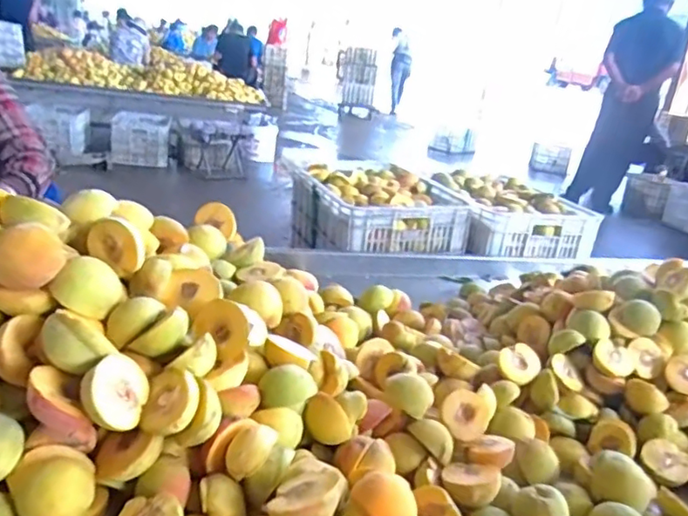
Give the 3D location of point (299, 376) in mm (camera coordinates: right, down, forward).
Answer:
(-46, 124, 622)

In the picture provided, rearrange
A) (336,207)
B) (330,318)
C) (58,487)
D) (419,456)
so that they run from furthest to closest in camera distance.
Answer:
(336,207) > (330,318) > (419,456) > (58,487)

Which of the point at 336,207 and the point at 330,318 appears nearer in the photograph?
the point at 330,318

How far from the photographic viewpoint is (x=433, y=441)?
68.2cm

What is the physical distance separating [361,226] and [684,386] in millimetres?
745

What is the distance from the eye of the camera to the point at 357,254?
1.335 meters

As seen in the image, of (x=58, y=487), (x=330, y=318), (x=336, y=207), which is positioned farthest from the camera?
(x=336, y=207)

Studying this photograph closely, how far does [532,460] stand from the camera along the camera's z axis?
0.706 meters

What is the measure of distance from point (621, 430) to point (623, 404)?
0.319ft

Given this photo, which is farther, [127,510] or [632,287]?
[632,287]

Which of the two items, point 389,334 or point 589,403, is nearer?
point 589,403

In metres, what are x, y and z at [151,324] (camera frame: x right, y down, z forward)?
(-0.185, 0.064, 0.576)

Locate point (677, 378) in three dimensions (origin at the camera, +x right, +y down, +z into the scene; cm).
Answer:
(48.4, 17.6, 83.0)

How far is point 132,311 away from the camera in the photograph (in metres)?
0.579

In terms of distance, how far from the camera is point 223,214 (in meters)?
0.929

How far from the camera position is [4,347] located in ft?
1.780

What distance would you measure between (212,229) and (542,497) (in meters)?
0.573

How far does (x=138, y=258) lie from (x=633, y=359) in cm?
71.0

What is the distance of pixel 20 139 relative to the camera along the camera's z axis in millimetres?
1385

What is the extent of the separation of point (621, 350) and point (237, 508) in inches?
24.39

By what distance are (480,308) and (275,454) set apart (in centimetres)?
70.8

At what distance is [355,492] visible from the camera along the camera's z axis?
0.540 meters

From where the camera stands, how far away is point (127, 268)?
64.6 cm
